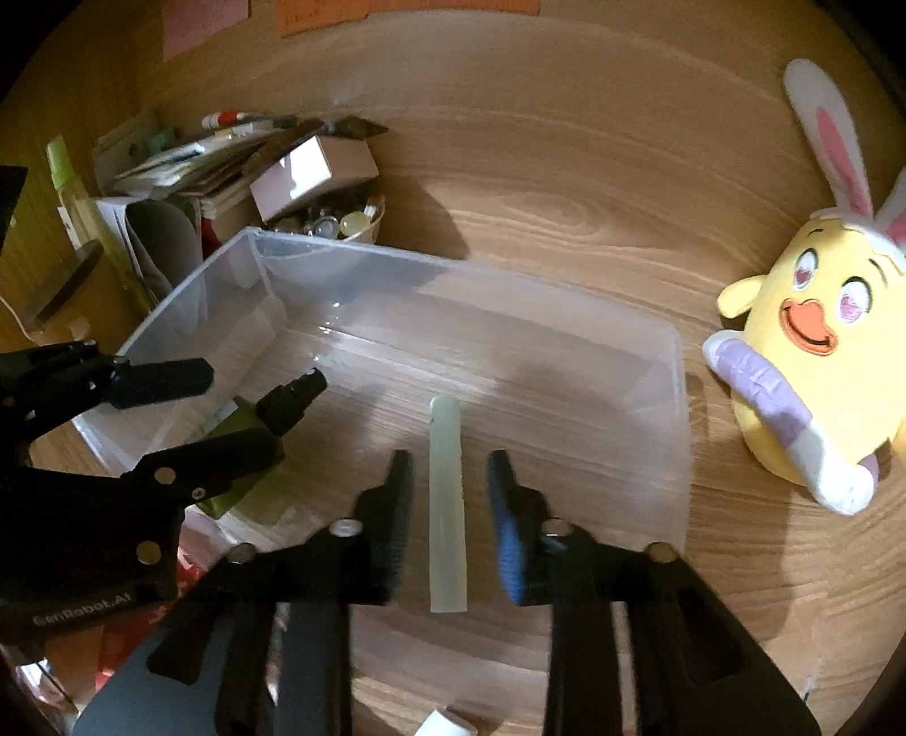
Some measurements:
Query: how far is it the green spray bottle at x=247, y=487 to the pale green tube at x=446, y=504
In millimeters, please.
Result: Around 99 mm
Query: Judging by the image, how wide do you think the pale green tube is? In millimeters, please.
Result: Around 16 mm
Query: Can you tell how far the pale green tube is from the camera? In millimeters, please.
Result: Around 147 mm
